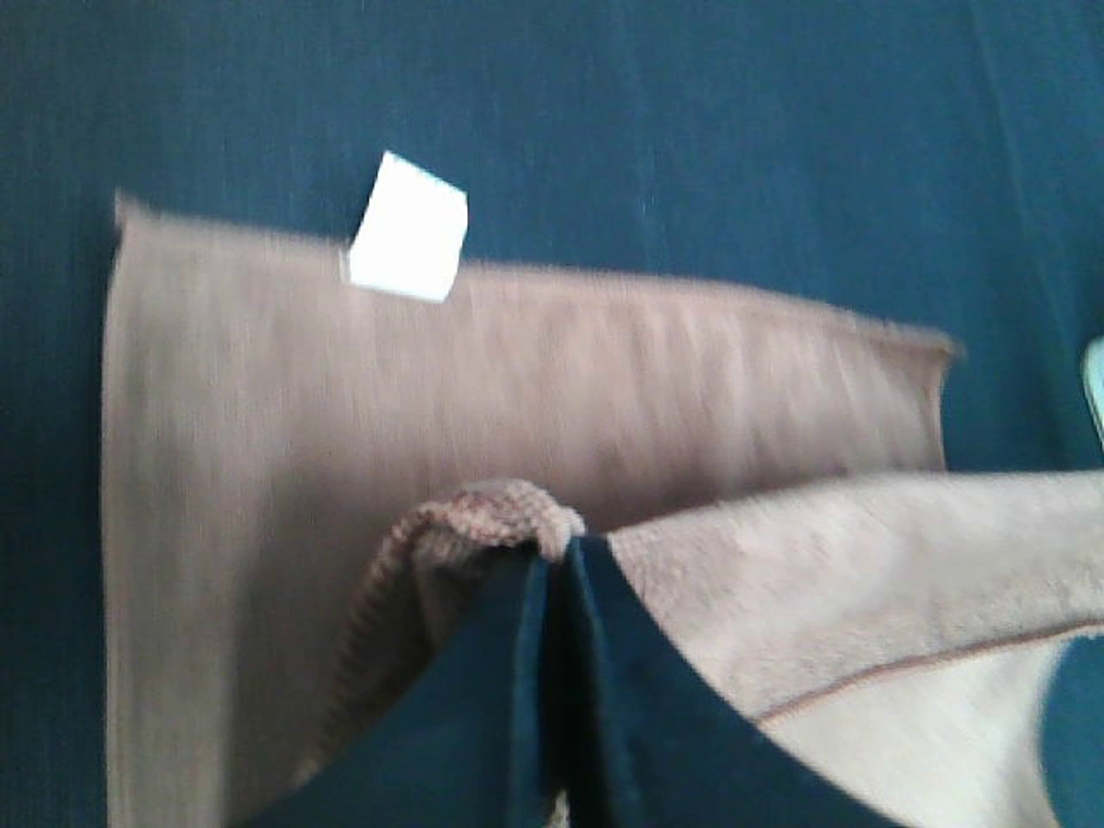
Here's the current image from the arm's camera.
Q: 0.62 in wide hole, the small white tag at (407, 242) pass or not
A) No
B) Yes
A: A) No
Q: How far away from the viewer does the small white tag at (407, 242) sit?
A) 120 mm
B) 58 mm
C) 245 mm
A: C) 245 mm
